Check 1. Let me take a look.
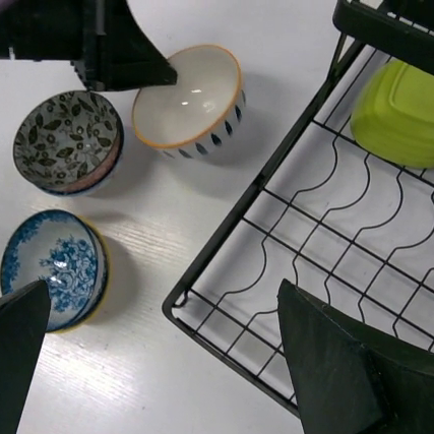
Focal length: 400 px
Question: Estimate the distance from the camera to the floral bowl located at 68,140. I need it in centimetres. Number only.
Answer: 46

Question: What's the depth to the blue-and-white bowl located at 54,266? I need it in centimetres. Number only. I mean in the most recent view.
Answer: 43

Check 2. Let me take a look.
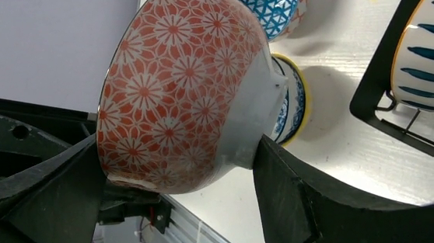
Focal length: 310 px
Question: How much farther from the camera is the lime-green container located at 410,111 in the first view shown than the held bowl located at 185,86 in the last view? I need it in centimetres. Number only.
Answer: 24

